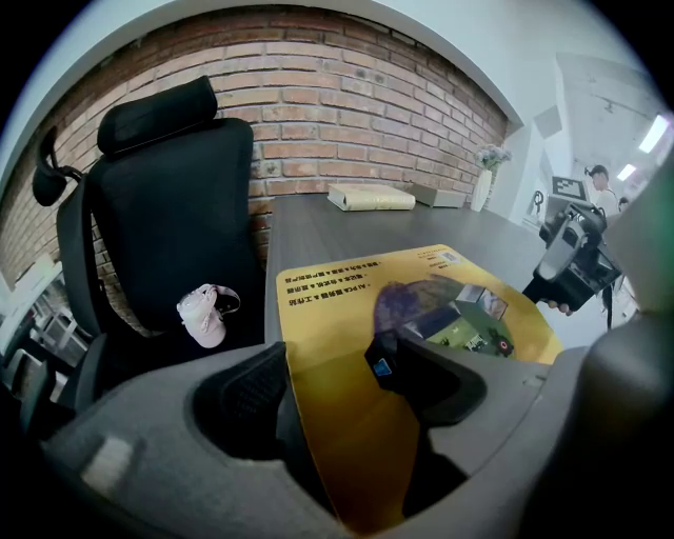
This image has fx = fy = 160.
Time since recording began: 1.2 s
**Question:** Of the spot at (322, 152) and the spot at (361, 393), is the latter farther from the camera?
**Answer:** no

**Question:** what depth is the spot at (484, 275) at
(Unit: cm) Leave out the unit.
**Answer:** 19.4

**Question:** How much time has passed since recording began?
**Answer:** 1.2 seconds

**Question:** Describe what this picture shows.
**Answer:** A gripper's black fingers are at a yellow printed sheet or bag by a grey table, with a black office chair and a brick wall behind.

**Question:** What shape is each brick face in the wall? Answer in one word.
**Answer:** Rectangular

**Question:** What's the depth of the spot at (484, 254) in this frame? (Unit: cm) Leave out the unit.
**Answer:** 25.4

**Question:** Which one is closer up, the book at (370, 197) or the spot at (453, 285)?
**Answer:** spot at (453, 285)

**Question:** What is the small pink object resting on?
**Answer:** It is resting on the seat of the black chair.

